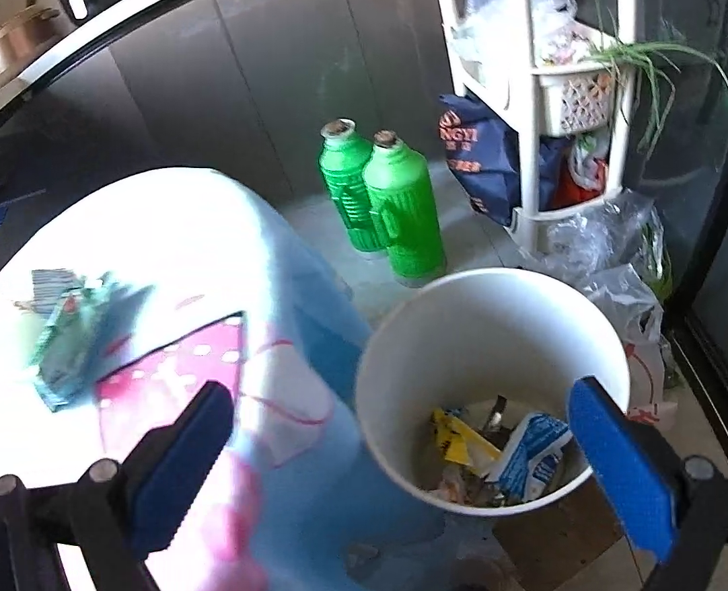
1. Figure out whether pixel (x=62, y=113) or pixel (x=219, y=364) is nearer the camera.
Pixel (x=219, y=364).
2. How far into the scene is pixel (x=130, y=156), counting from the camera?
100.4 centimeters.
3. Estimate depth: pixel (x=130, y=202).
39.7 centimeters.
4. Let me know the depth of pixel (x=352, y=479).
25.9 centimeters.
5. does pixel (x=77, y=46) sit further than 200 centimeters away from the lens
No.
